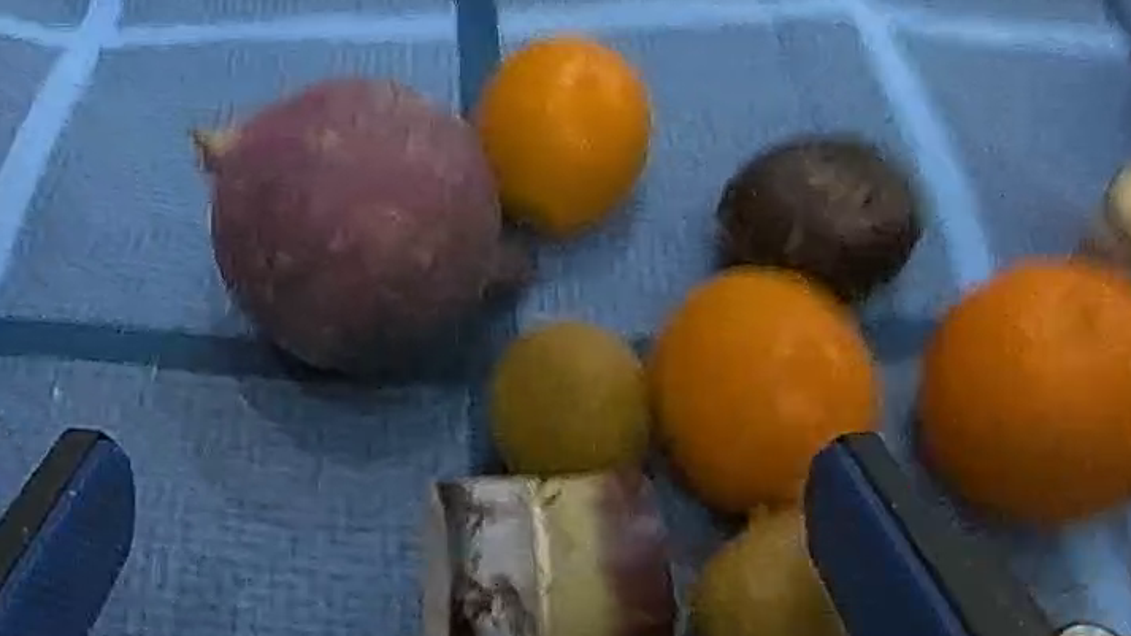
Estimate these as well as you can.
### Suppose the frame gets spun around a half turn. Would the dark round fruit at 819,206 then be to the right or left of the purple round fruit at 360,235?
left

### Someone faces the lens and wants the purple round fruit at 360,235. Starting from the dark round fruit at 819,206, which way should they reach, their left or right?
right

